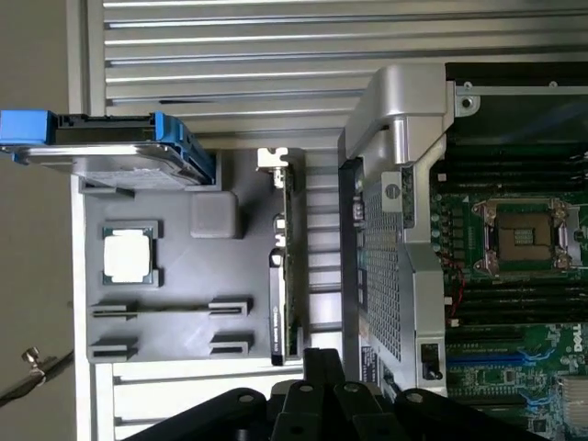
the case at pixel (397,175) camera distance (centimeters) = 21.4
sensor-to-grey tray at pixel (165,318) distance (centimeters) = 34.8
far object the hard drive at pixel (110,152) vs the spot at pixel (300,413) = hard drive at pixel (110,152)
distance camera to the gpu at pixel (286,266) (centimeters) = 27.7
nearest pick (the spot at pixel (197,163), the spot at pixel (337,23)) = spot at pixel (197,163)
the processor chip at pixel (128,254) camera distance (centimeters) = 34.1
